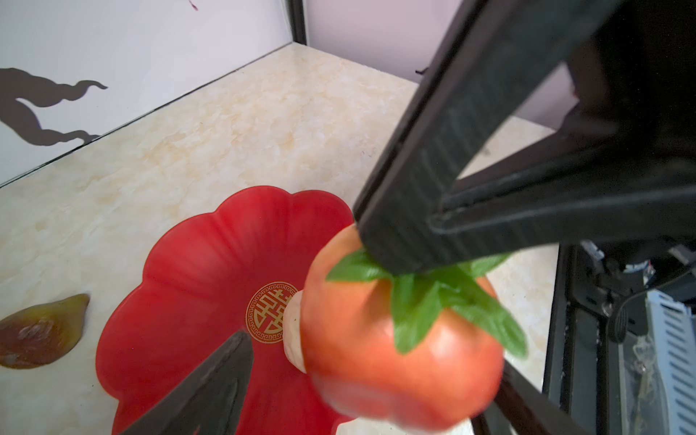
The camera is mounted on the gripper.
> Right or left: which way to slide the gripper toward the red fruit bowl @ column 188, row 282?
left
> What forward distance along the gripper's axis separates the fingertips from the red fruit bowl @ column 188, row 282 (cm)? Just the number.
13.4
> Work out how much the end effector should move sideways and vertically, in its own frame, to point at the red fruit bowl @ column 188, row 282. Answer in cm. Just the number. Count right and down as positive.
(-17.1, 9.3)
